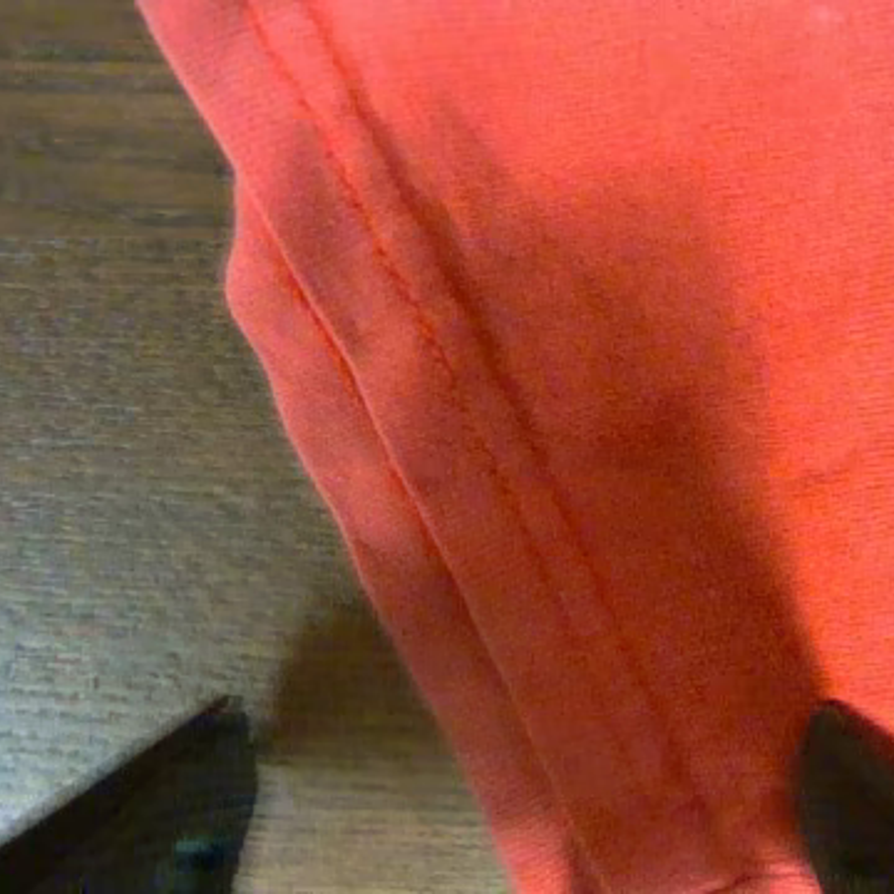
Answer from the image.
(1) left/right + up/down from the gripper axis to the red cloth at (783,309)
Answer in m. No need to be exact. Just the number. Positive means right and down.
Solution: (0.03, -0.05)
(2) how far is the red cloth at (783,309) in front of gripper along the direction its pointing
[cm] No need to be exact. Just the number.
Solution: 2
